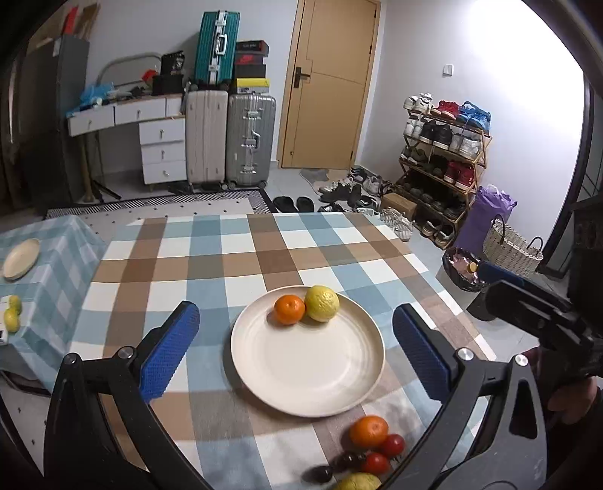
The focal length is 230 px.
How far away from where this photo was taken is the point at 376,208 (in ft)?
5.405

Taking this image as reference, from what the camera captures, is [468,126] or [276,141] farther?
[276,141]

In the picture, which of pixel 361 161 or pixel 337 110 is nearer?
pixel 337 110

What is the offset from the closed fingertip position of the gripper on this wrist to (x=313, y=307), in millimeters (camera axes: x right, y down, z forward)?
(25, 63, 174)

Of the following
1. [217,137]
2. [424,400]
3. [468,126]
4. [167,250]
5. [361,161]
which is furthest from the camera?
[361,161]

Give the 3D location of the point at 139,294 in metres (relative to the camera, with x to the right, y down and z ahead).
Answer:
(-0.256, 0.096, 0.310)

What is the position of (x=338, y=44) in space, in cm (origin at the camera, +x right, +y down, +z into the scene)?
(44.4, -194.7, 173.5)

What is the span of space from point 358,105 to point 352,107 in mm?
84

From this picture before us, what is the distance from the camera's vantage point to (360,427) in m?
0.175

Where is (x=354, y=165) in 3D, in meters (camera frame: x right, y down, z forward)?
(0.707, -0.851, 2.652)

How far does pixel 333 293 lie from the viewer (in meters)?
0.317

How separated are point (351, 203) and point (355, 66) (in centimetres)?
160.0

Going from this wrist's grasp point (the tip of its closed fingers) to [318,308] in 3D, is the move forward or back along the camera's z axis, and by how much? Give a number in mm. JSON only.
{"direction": "forward", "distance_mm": 171}

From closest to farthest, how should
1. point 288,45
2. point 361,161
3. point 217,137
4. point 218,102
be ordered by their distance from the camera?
point 218,102, point 217,137, point 288,45, point 361,161

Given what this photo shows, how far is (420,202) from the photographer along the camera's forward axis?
5.081 ft

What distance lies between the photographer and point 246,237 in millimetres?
486

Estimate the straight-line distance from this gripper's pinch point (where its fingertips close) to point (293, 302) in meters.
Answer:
0.184

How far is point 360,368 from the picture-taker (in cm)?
26.3

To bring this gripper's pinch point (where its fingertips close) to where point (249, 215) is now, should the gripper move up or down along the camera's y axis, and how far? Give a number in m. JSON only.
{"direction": "up", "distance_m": 0.085}

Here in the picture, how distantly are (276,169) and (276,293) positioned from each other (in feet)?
7.001

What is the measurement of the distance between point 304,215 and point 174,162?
135.9 centimetres

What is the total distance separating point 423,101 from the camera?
4.367 ft

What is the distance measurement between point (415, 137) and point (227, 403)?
71.83 inches

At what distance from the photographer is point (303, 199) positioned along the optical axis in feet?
5.590

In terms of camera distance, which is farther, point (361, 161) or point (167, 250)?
point (361, 161)

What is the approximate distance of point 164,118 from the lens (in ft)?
4.205

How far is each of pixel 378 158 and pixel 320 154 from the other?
2.135 feet
